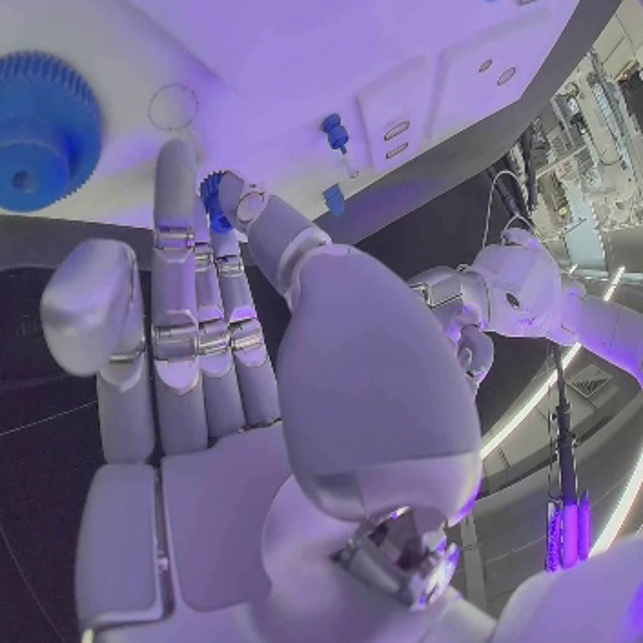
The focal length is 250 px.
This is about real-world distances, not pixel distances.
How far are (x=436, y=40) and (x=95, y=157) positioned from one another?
0.187 metres

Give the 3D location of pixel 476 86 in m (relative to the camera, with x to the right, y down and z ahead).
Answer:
(0.139, -0.152, 0.147)

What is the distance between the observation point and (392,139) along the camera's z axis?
0.600 ft

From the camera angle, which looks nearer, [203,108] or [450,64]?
[203,108]

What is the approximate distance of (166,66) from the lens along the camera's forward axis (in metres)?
0.057

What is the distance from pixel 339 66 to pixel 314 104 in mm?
26

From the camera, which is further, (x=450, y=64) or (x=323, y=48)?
(x=450, y=64)

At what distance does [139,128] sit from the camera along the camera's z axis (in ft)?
0.238

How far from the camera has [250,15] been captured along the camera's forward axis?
0.050m

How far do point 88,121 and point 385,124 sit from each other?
18.3 centimetres

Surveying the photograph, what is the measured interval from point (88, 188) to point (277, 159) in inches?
4.83

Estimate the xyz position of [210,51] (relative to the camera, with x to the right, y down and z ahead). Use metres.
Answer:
(-0.035, -0.070, 0.054)

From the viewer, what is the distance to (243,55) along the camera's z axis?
63 millimetres

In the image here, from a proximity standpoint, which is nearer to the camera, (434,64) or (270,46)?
(270,46)

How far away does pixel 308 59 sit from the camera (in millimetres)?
86

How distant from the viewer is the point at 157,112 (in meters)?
0.072

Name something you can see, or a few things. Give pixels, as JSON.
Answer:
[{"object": "blue gear", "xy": [28, 130]}]

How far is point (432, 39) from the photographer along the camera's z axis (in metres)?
0.097
